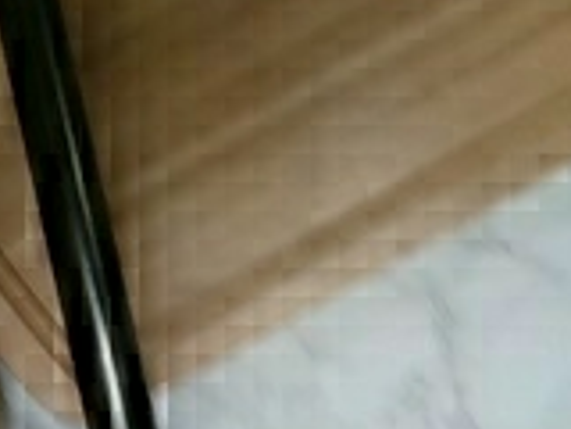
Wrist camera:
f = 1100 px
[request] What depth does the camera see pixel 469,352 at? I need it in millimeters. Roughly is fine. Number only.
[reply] 435
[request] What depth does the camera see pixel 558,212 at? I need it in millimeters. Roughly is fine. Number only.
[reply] 436
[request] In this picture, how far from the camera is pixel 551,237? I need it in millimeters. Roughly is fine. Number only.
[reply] 436
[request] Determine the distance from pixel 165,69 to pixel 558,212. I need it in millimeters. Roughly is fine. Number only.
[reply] 160
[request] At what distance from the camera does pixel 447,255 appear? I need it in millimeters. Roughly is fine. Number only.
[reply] 434
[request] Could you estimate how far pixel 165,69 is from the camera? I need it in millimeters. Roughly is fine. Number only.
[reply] 418
